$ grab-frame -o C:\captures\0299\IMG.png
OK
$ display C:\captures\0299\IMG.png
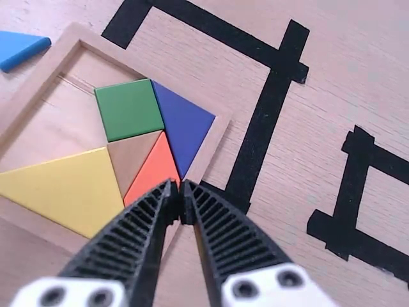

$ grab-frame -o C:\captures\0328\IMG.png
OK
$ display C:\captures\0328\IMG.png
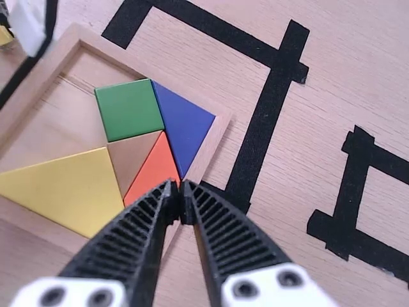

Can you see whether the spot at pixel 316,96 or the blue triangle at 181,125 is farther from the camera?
The farther one is the spot at pixel 316,96.
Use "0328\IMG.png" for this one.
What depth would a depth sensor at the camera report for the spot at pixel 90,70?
Somewhere near 7.4 inches.
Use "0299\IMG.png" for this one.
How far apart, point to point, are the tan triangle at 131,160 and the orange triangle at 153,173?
0.6 inches or so.
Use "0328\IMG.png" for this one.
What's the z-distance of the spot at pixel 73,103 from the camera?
That's 7.1 inches.
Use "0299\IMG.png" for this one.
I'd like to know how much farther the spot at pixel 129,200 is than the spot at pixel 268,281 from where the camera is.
3.6 inches farther.
